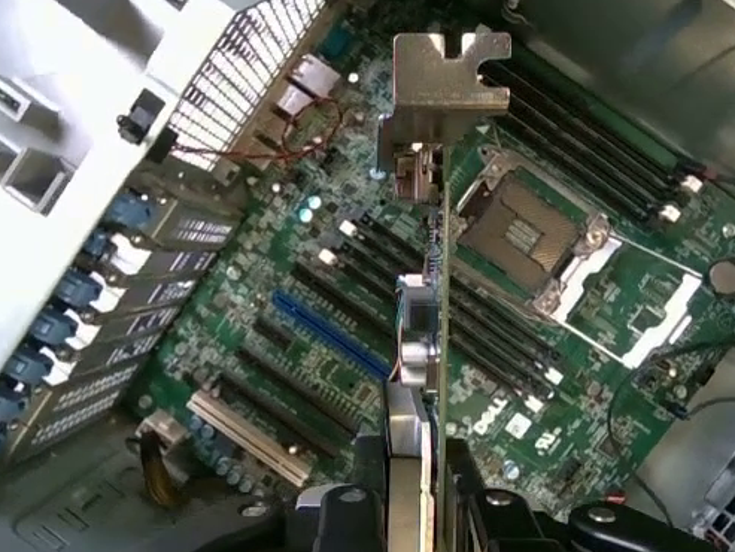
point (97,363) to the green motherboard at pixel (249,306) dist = 99 millimeters.
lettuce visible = No.
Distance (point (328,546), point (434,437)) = 59 millimeters.
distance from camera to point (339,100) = 356 millimeters.
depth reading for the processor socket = 351 millimeters.
